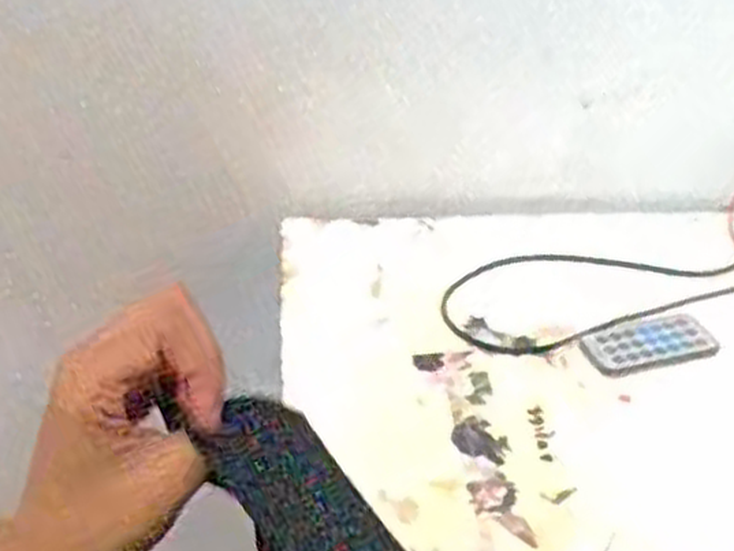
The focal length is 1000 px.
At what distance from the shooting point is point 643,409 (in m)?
0.59

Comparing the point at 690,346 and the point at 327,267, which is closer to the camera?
the point at 690,346

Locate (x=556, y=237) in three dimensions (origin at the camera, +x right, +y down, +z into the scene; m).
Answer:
(0.138, -0.028, 0.721)

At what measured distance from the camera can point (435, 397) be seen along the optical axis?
59.9cm

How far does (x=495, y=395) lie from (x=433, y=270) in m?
0.13

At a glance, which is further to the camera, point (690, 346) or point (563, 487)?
point (690, 346)

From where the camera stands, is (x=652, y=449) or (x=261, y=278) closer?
(x=652, y=449)

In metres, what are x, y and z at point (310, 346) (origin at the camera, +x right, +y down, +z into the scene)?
(-0.035, 0.044, 0.617)

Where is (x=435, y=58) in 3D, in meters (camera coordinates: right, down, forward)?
(0.041, -0.131, 0.599)

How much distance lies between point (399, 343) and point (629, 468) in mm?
164

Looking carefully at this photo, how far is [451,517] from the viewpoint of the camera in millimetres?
523

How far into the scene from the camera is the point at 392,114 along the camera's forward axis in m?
0.64

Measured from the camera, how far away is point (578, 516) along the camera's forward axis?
20.71 inches

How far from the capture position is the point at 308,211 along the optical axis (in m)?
0.73

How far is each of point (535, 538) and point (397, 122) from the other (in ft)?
0.93

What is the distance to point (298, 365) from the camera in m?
0.60

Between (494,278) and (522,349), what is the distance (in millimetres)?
75

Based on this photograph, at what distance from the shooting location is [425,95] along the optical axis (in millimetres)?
636

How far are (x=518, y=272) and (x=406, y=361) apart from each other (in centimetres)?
12.3

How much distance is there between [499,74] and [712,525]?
309 mm

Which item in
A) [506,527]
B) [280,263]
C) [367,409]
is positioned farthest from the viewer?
[280,263]

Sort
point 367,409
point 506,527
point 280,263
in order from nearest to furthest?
point 506,527, point 367,409, point 280,263

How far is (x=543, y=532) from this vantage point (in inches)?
20.34
